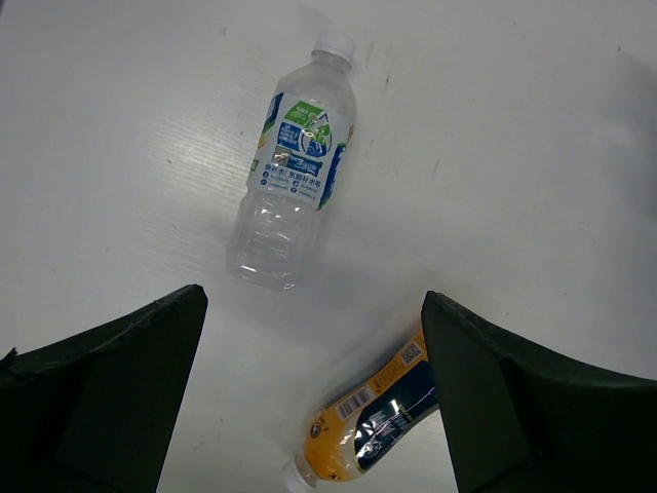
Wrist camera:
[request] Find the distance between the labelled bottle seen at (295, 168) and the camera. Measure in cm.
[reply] About 28.6 centimeters.
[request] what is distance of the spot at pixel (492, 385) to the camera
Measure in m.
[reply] About 0.088 meters.
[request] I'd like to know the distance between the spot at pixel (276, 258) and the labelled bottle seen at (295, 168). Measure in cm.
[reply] About 6.6 centimeters.
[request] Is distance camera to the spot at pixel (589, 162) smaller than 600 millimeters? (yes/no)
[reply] Yes.
